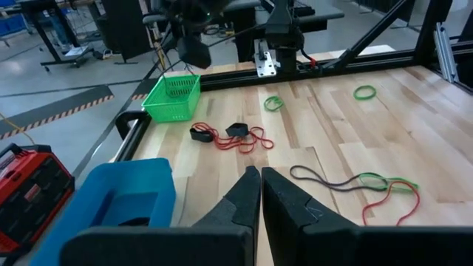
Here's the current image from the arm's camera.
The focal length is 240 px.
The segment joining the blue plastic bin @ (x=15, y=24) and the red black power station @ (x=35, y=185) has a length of 534.7 centimetres.
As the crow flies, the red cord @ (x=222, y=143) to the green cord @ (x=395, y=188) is 30.2 centimetres.
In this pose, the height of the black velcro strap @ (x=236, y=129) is 2.2 centimetres.
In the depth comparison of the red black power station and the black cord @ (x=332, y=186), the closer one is the black cord.
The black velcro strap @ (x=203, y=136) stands 1.7 centimetres high.
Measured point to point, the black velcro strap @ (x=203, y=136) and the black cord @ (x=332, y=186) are 26.1 centimetres apart.
